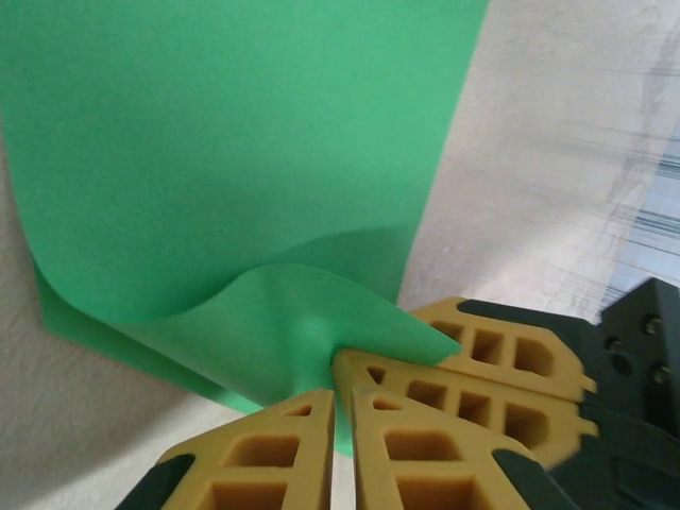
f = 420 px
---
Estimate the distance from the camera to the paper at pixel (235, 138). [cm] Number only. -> 7.7
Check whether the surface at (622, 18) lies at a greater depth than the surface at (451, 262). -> yes
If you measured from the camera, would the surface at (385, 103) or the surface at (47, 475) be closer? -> surface at (47, 475)
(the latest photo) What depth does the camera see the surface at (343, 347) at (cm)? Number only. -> 11.0
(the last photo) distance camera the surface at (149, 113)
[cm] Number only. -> 6.5
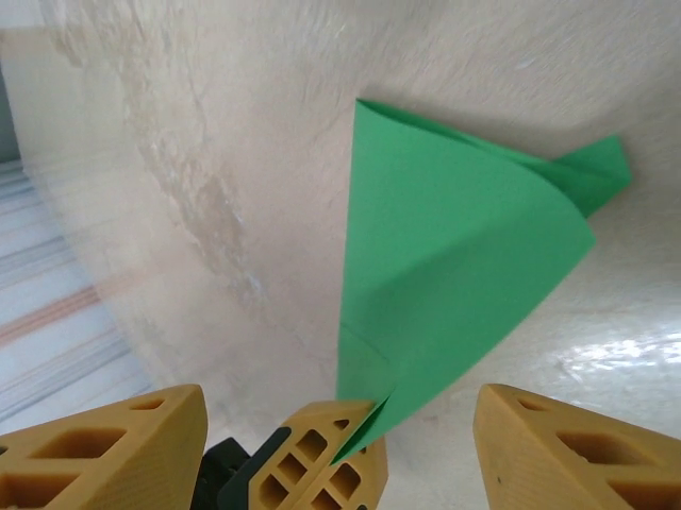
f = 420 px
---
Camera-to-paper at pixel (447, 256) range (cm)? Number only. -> 14.1
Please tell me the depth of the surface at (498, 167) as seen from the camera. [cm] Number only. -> 11.5
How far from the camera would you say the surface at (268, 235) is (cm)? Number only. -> 22.2
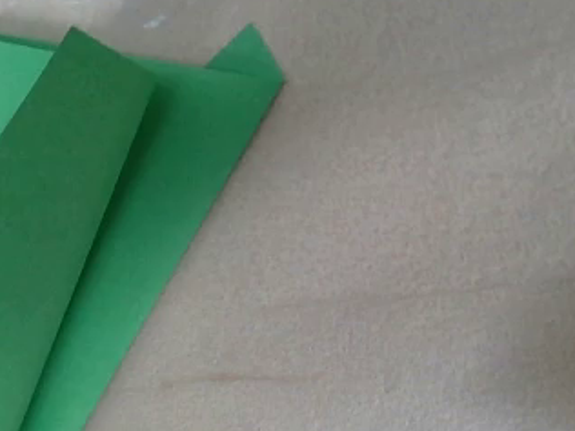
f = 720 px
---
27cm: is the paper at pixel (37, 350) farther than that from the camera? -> no
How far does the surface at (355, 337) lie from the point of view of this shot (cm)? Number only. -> 12.4
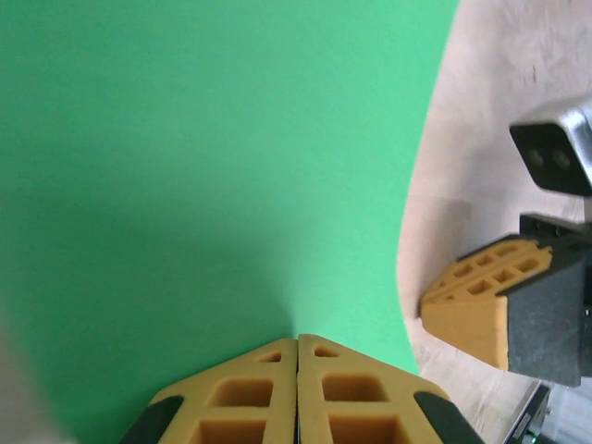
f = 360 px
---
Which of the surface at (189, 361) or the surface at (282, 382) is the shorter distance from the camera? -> surface at (282, 382)
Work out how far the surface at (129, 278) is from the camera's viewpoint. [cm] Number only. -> 8.0
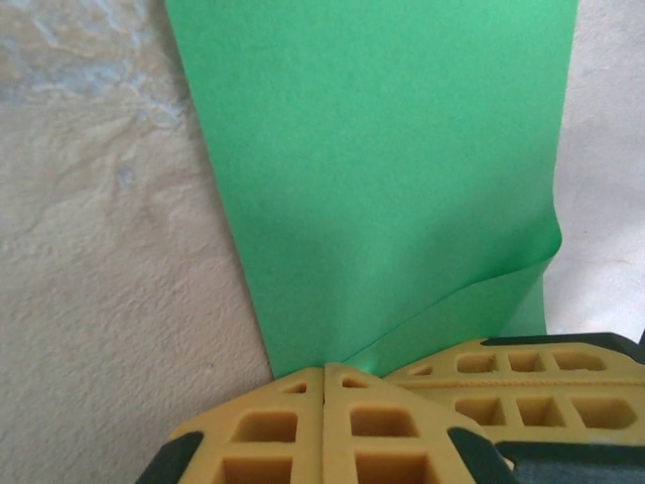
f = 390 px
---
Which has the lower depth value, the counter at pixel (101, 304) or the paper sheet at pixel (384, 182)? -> counter
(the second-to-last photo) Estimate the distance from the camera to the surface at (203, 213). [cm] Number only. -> 8.9
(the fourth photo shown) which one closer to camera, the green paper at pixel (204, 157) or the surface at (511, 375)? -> green paper at pixel (204, 157)
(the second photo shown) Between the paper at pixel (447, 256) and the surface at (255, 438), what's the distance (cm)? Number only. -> 33.0
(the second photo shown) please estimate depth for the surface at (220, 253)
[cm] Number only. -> 27.3
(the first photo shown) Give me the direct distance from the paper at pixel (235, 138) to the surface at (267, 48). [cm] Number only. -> 1.7
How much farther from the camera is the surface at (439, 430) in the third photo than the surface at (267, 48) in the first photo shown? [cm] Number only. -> 4.5
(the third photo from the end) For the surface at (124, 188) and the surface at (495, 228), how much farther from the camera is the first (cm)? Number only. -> 2.9
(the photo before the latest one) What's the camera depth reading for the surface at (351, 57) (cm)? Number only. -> 11.5
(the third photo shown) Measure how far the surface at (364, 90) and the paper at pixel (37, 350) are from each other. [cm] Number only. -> 7.8
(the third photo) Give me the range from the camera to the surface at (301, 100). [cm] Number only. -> 12.2
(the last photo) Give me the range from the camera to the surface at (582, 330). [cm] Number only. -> 17.4
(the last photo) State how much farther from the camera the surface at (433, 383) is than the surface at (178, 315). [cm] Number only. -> 3.1
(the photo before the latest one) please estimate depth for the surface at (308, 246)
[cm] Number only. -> 11.8
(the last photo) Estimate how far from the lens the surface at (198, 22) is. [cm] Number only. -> 5.3
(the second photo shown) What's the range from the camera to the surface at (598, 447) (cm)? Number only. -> 7.2
